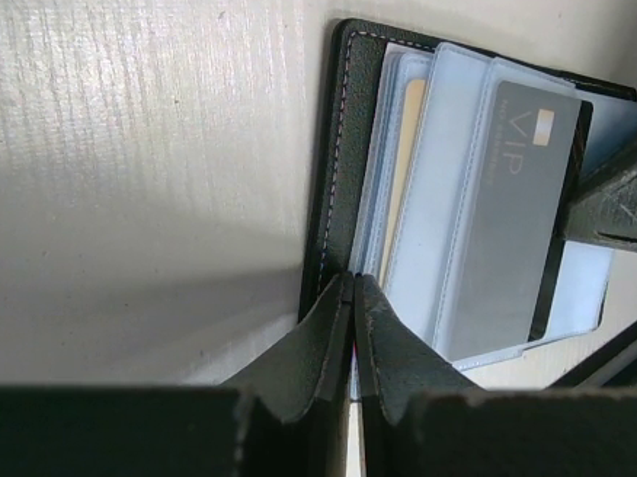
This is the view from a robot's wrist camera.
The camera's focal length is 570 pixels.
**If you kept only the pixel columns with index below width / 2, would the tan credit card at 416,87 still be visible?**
No

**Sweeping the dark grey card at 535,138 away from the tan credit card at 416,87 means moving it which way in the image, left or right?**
Right

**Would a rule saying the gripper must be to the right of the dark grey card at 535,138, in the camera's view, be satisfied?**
No

